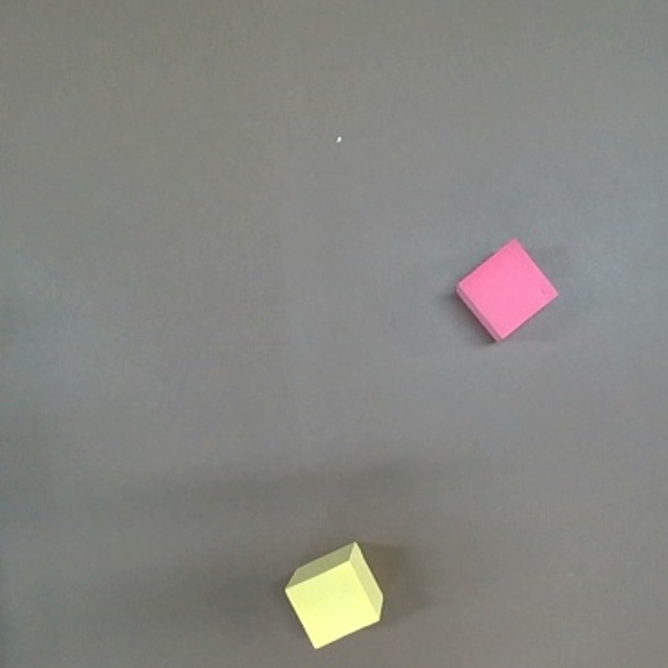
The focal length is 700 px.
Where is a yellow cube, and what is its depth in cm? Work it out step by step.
Location: (333, 593)
Edges: (318, 561), (352, 630)
Apparent span = sqrt((352 - 318)^2 + (630 - 561)^2) = 77 px
Physical span: about 6.8 cm
Depth = focal length * physical span / apparent span = 700 * 6.8 / 77 = 61.8 cm
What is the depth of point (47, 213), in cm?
61.9
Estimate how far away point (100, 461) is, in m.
0.644
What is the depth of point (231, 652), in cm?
66.4
